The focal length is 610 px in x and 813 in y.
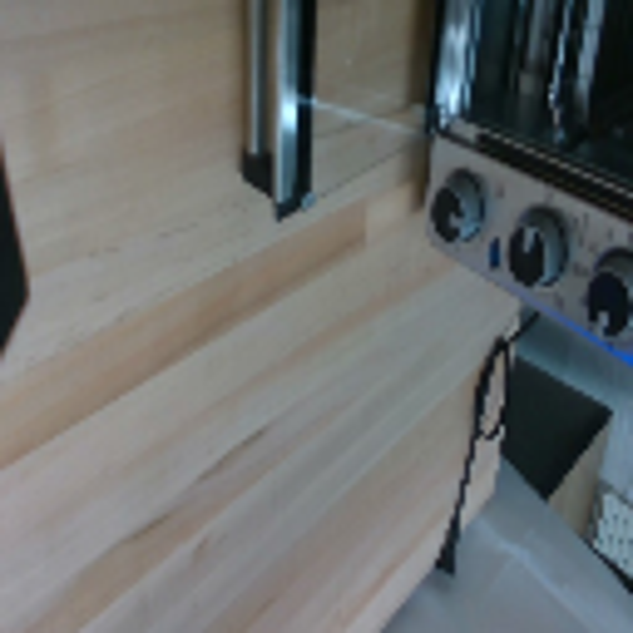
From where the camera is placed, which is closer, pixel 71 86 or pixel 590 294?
pixel 71 86

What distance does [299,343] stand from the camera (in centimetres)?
47.8

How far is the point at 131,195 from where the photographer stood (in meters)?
0.34

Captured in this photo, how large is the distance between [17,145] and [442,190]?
30.3 centimetres

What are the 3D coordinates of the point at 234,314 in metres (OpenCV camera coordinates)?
(-0.057, 0.000, 0.420)

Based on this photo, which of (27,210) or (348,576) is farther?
(348,576)

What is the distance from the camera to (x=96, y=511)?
1.249 ft

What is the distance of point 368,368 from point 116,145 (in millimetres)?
295

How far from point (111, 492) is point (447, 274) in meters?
0.36

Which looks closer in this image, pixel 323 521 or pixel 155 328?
pixel 155 328

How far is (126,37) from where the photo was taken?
32.0 cm

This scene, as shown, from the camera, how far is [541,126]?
470 millimetres

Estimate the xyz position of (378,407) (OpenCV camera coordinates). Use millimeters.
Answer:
(59, 68, 591)

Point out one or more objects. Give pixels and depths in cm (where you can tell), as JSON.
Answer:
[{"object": "door handle", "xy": [279, 106], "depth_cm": 35.9}, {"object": "oven knobs", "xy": [462, 210], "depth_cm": 46.5}, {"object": "black cable", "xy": [487, 417]}]

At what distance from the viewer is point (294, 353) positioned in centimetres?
47.8

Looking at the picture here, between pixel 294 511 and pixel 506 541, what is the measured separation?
1.447 ft

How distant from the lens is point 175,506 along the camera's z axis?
1.404 feet

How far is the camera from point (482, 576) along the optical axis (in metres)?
0.81
